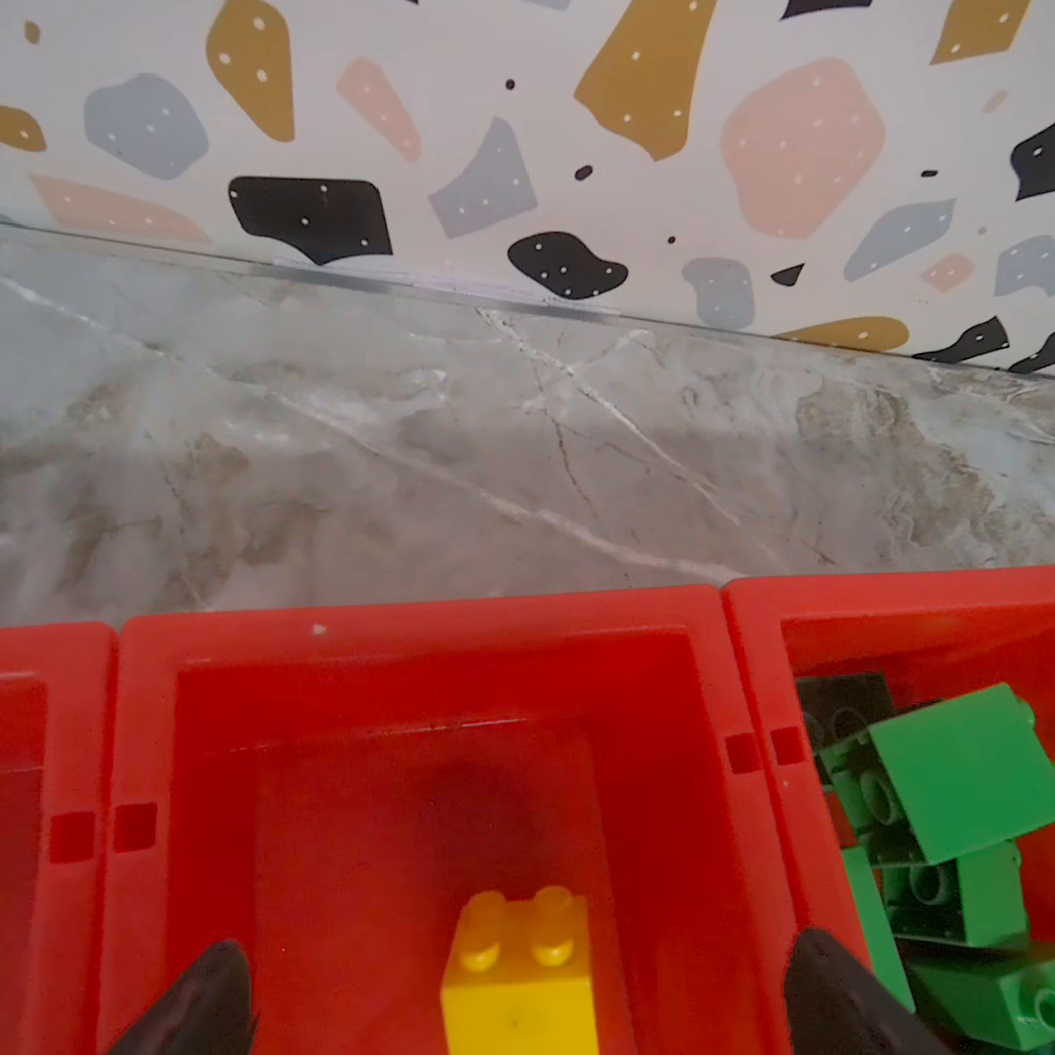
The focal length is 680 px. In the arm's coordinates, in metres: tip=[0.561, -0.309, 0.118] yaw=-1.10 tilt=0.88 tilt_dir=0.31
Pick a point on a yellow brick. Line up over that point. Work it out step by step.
Yellow brick: at (517, 988)
Going straight down, the gripper lands at: (456, 958)
Error right in the image ≈ 0.013 m
Error up in the image ≈ -0.005 m
Image right, in the arm's axes = (cos(yaw), sin(yaw)) = (cos(-1.10), sin(-1.10)) = (0.454, -0.891)
Image up, in the arm's axes = (-sin(yaw), cos(yaw)) = (0.891, 0.454)
Move = error right * image right + error up * image up = 0.013 * (0.454, -0.891) + (-0.005) * (0.891, 0.454) = (0.001, -0.014) m
Goal = tip + move = (0.561, -0.309) + (0.001, -0.014) = (0.562, -0.323) m
Length of the move = sqrt(0.001^2 + (-0.014)^2) = 0.014 m
Lined up before the move (within 0.02 m)? 0.014 < 0.02, so yes
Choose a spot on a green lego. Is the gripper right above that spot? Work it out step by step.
Green lego: at (1021, 1001)
Going straight down, the gripper lands at: (456, 958)
Error right in the image ≈ 0.143 m
Error up in the image ≈ -0.012 m
Image right, in the arm's axes = (cos(yaw), sin(yaw)) = (cos(-1.10), sin(-1.10)) = (0.454, -0.891)
Image up, in the arm's axes = (-sin(yaw), cos(yaw)) = (0.891, 0.454)
Move = error right * image right + error up * image up = 0.143 * (0.454, -0.891) + (-0.012) * (0.891, 0.454) = (0.054, -0.133) m
Goal = tip + move = (0.561, -0.309) + (0.054, -0.133) = (0.615, -0.442) m
Length of the move = sqrt(0.054^2 + (-0.133)^2) = 0.144 m
Lined up (within 0.02 m)? 0.144 >= 0.02, so no
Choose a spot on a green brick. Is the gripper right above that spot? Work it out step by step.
Green brick: at (946, 778)
Going straight down, the gripper lands at: (456, 958)
Error right in the image ≈ 0.114 m
Error up in the image ≈ 0.035 m
Image right, in the arm's axes = (cos(yaw), sin(yaw)) = (cos(-1.10), sin(-1.10)) = (0.454, -0.891)
Image up, in the arm's axes = (-sin(yaw), cos(yaw)) = (0.891, 0.454)
Move = error right * image right + error up * image up = 0.114 * (0.454, -0.891) + 0.035 * (0.891, 0.454) = (0.083, -0.086) m
Goal = tip + move = (0.561, -0.309) + (0.083, -0.086) = (0.644, -0.395) m
Length of the move = sqrt(0.083^2 + (-0.086)^2) = 0.120 m
Lined up (within 0.02 m)? 0.120 >= 0.02, so no
